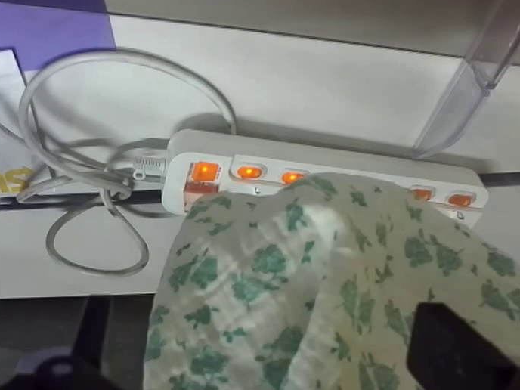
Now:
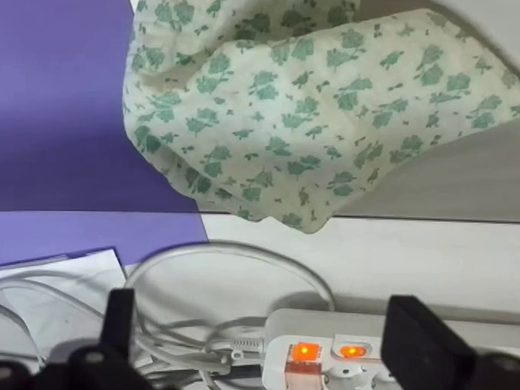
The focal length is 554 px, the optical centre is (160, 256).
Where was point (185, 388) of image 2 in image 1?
[85, 213]
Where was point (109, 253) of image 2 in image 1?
[8, 54]
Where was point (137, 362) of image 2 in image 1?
[35, 181]
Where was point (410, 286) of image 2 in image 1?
[306, 111]
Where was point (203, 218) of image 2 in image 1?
[111, 21]
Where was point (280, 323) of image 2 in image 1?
[182, 143]
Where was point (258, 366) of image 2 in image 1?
[158, 190]
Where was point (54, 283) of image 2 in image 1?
out of view
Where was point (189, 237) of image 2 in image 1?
[95, 42]
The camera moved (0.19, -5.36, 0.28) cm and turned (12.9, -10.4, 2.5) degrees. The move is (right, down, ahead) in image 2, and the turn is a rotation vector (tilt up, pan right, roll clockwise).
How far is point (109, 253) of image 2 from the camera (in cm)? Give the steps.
Match in image 1: (8, 54)
Lens distortion: small
With the camera's turn undone = (8, 54) rotated by (-12.9, 10.4, -2.5) degrees = (112, 195)
Disparity in y = 195 - 253 = -58 px
Pixels from centre = 195 - 256 = -61 px
Depth = (focal length * move down - pixels from centre * move ahead) / disparity = (554 * (-5.36) - (-61) * 0.28) / (-58) = (-2969.44 - (-17.08)) / (-58) = -2952.36 / (-58) = 50.9 cm
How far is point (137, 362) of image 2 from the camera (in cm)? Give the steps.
Match in image 1: (35, 181)
Lens distortion: small
With the camera's turn undone = (35, 181) rotated by (-12.9, 10.4, -2.5) degrees = (138, 310)
Disparity in y = 310 - 362 = -52 px
Pixels from centre = 310 - 256 = 54 px
Depth = (focal length * move down - pixels from centre * move ahead) / disparity = (554 * (-5.36) - 54 * 0.28) / (-52) = (-2969.44 - 15.12) / (-52) = -2984.56 / (-52) = 57.4 cm
